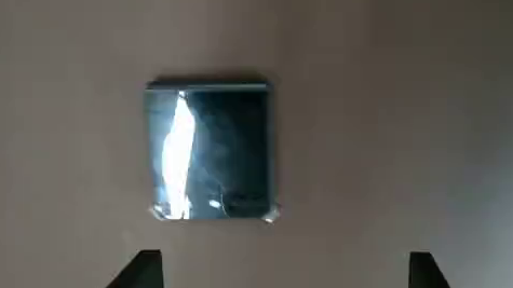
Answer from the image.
Tell me how much farther the gripper must advance to line up with the black block at (210, 151).

9.7 cm

Q: lateral offset of the black block at (210, 151) from the end effector's fingertips.

5.4 cm to the left

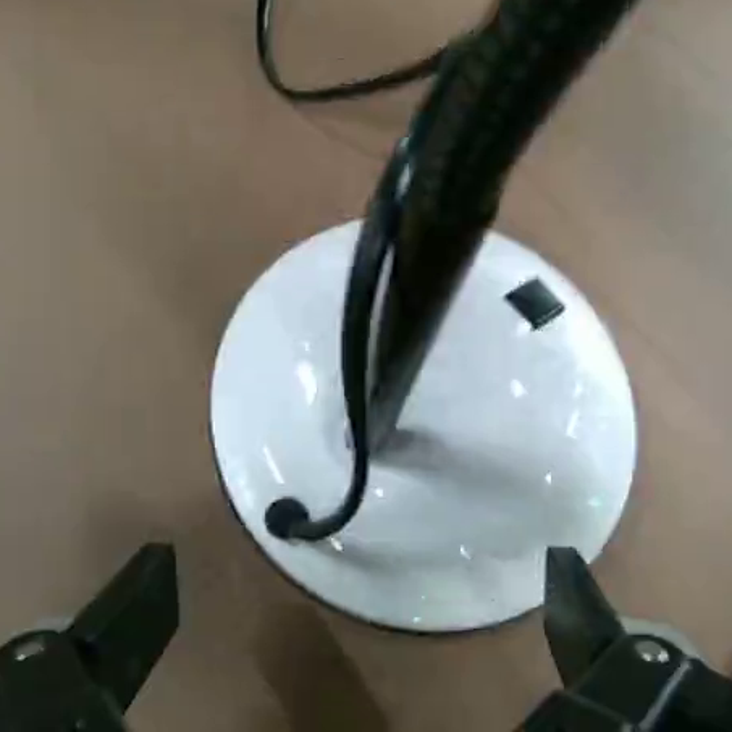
Tell me how much farther the gripper must advance to line up with the lamp at (366, 605).

1.7 cm

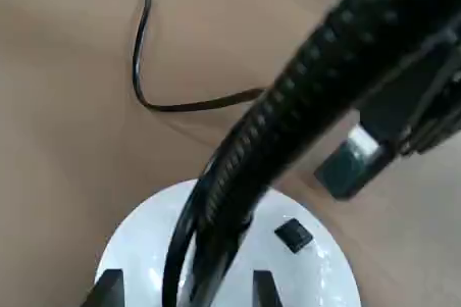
Tell me how much farther the gripper must advance to line up with the small black switch.

6.5 cm

